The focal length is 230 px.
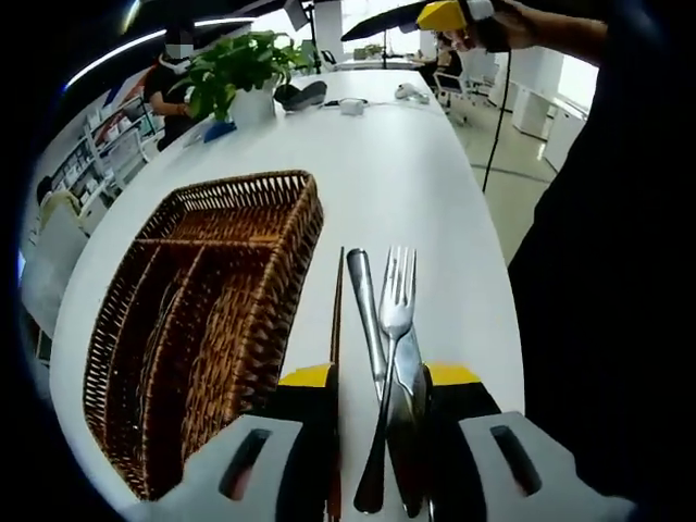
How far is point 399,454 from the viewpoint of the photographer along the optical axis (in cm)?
11.2

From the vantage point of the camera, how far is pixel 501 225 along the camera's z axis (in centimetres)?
124.0

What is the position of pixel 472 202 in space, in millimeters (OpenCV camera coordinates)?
(125, -78, 251)

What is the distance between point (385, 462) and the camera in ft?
0.36

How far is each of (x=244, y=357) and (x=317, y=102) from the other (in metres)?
0.66

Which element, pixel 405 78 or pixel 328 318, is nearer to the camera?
pixel 328 318

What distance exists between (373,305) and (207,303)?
0.15 metres

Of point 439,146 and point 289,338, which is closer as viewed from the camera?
point 289,338

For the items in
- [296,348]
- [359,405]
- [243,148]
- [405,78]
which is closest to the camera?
[359,405]

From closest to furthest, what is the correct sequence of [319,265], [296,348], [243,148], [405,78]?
[296,348]
[319,265]
[243,148]
[405,78]

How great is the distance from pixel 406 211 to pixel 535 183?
2.04m

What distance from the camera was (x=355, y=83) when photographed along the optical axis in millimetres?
789

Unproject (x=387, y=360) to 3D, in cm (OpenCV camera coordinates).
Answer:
(1.3, 6.6, 15.3)

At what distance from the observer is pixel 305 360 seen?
0.15 m

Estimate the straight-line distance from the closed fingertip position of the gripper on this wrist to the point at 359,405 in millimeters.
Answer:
45

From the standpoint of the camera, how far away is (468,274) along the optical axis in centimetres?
19.3

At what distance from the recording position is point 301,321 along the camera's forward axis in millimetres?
174

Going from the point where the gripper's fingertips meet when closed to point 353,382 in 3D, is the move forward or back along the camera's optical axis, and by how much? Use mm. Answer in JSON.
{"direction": "forward", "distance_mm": 21}

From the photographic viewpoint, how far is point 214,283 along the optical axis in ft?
0.58

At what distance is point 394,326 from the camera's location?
0.550 ft

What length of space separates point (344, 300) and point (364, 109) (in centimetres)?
53.4

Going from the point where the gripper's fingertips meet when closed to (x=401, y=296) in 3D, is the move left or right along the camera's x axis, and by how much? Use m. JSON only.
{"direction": "right", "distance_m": 0.028}

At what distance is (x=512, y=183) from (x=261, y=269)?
76.77 inches

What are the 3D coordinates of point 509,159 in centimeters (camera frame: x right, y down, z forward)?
(136.4, -105.6, 175.4)

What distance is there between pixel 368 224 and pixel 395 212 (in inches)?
1.35

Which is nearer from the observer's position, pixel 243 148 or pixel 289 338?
pixel 289 338

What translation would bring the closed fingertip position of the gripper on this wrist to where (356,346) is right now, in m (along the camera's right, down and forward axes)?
(-0.007, 0.007, 0.037)
